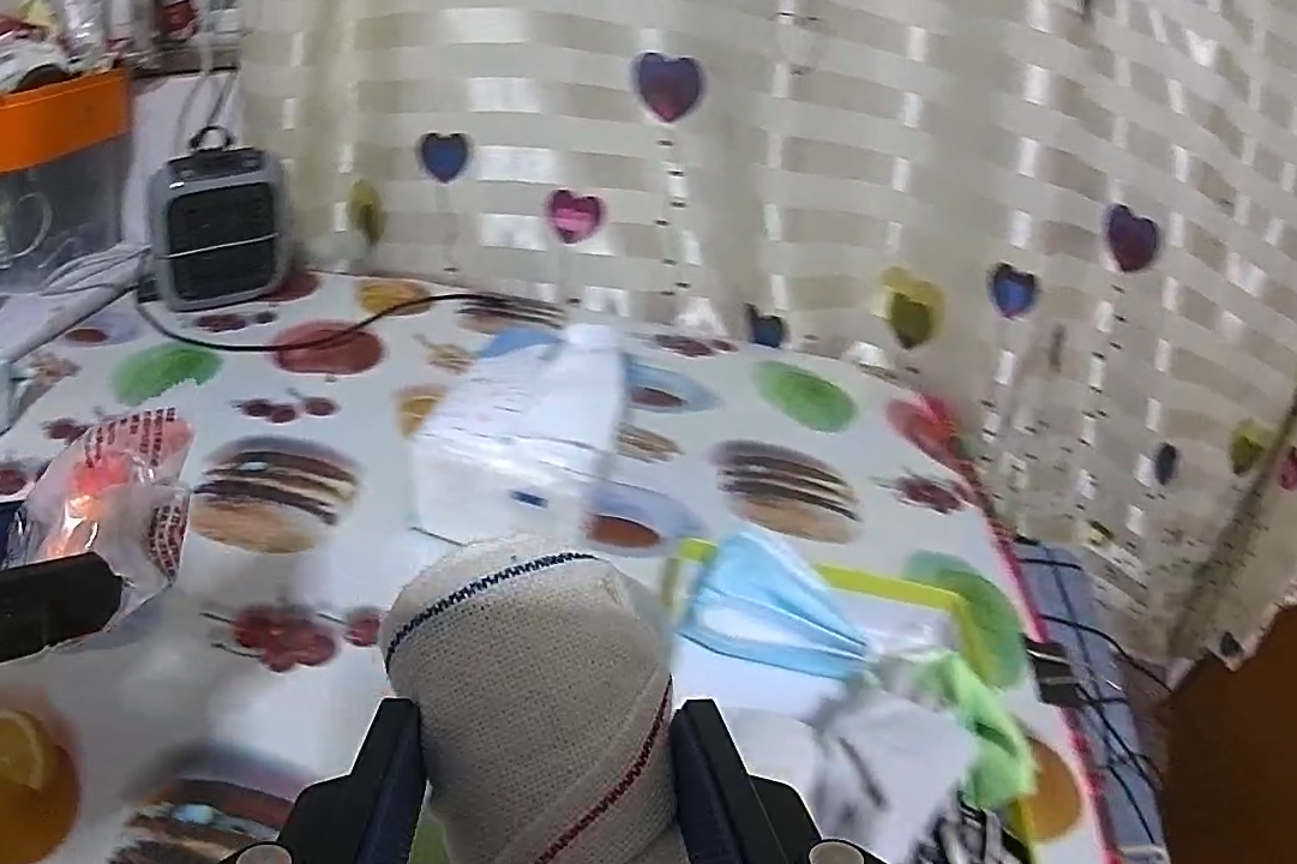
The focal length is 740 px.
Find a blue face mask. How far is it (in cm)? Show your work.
Location: (761, 604)
Edge pixels: (767, 665), (805, 563)
Size in the image = sqrt((805 - 767)**2 + (665 - 563)**2) = 109 px
Real size ~ 4.8 cm
Distance from the camera = focal length * real size / size in the image = 740 * 4.8 / 109 = 32.6 cm
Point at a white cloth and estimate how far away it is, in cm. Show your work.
Location: (528, 659)
Edge pixels: (432, 799), (667, 723)
Size in the image = sqrt((667 - 432)**2 + (799 - 723)**2) = 247 px
Real size ~ 3.9 cm
Distance from the camera = focal length * real size / size in the image = 740 * 3.9 / 247 = 11.7 cm
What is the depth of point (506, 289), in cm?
63.3
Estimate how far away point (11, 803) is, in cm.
21.8
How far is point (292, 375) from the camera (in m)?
0.481
